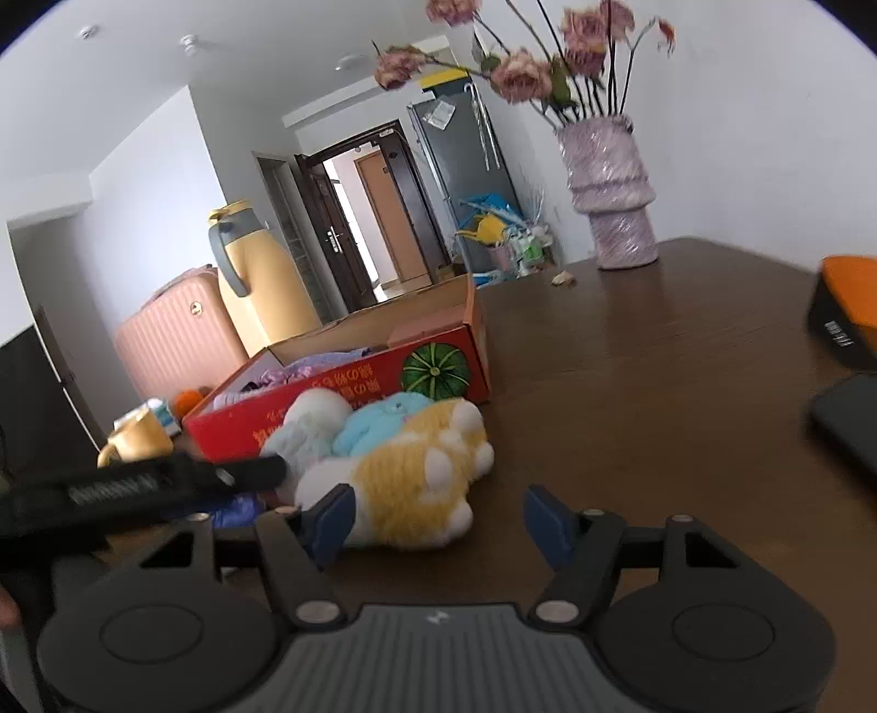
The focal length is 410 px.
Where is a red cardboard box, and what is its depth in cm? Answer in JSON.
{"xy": [235, 431], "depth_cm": 38.7}
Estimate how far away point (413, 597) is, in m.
0.194
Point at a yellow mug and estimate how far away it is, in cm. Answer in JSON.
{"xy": [138, 439], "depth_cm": 49.6}
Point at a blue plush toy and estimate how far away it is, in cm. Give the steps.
Pixel: (370, 426)
Edge pixels: (332, 450), (422, 394)
Size in the image = sqrt((422 - 332)^2 + (450 - 394)^2) = 106 px
Physical size ≈ 8.2 cm
Depth = focal length * physical size / size in the image = 410 * 8.2 / 106 = 31.7 cm
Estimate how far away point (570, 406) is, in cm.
30.3
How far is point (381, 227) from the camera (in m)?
4.850
